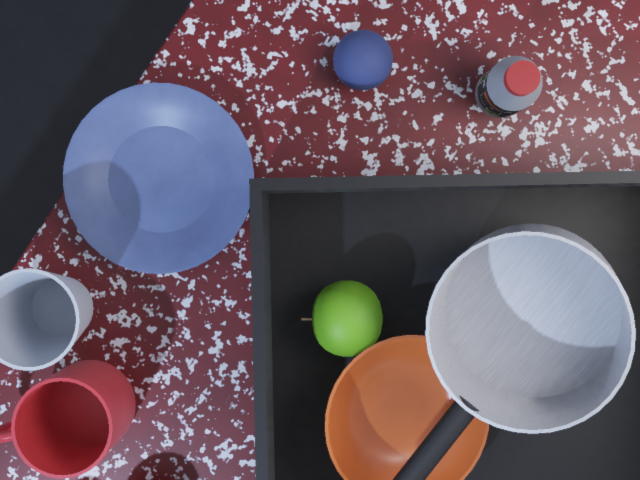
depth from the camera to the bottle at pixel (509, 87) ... 84.4 cm.
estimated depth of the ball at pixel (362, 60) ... 89.8 cm.
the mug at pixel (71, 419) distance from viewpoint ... 95.9 cm.
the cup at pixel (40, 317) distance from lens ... 95.7 cm.
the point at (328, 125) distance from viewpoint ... 95.6 cm.
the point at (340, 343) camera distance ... 89.3 cm.
